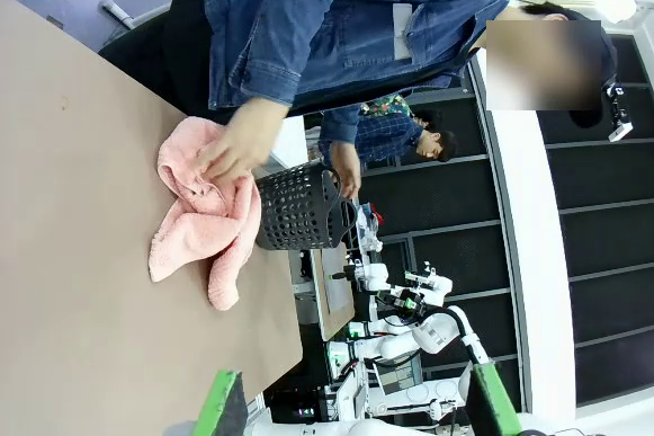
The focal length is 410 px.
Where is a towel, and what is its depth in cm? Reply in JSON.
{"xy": [214, 218], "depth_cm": 69.0}
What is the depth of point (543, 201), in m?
4.07
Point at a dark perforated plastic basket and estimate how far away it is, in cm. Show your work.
Position in the image: (306, 212)
Opposite edges: (306, 163), (306, 248)
Apparent size = 248 - 163 = 85 px
True size ≈ 21.1 cm
Depth = focal length * true size / apparent size = 410 * 21.1 / 85 = 101.8 cm
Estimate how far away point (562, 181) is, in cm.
409.4
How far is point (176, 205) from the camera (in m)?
0.64
